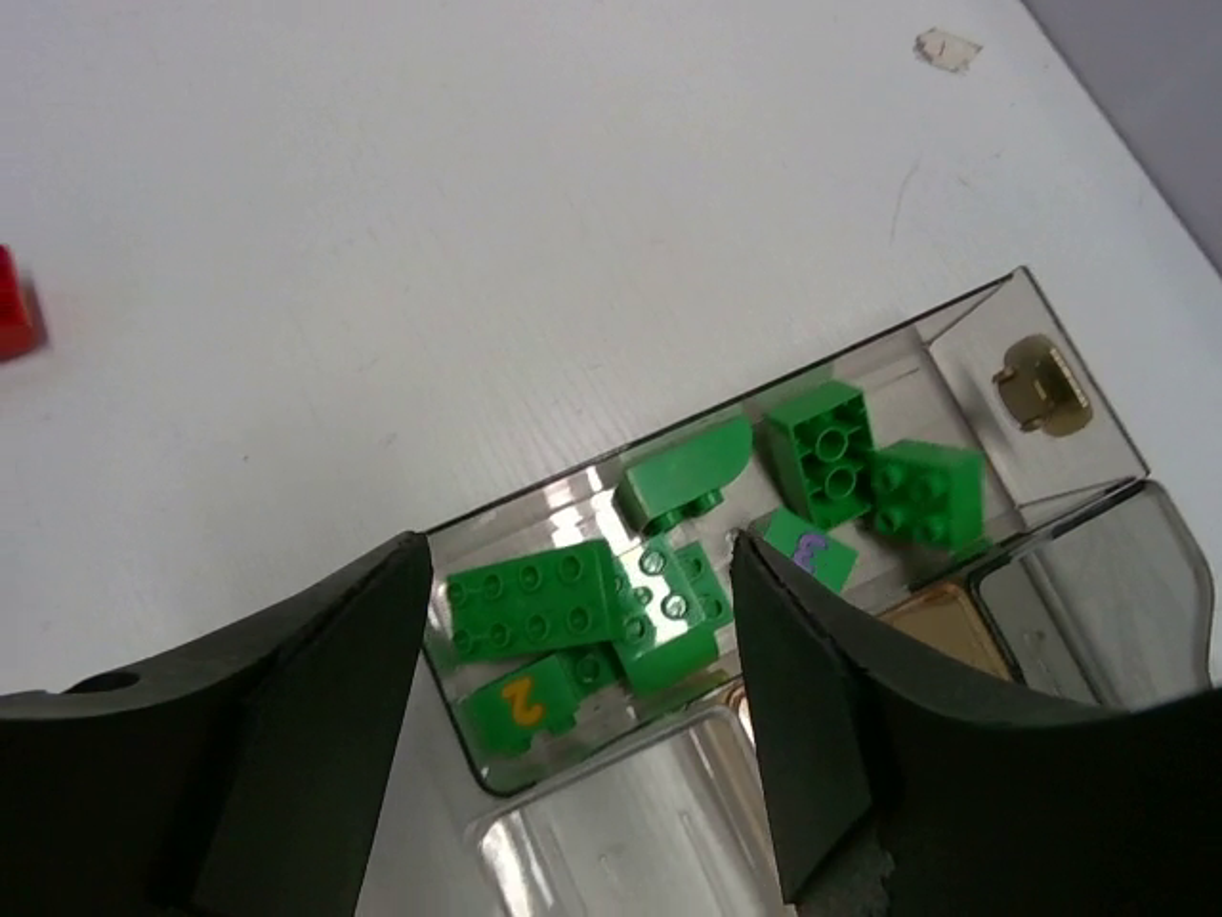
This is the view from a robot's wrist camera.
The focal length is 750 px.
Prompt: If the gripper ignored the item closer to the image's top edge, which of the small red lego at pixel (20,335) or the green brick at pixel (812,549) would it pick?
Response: the green brick

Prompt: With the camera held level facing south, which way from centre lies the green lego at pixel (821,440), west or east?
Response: west

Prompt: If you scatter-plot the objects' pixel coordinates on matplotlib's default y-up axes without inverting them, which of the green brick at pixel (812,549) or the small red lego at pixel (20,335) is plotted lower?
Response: the small red lego

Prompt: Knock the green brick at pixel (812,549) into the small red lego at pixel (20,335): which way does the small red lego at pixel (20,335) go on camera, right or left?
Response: left

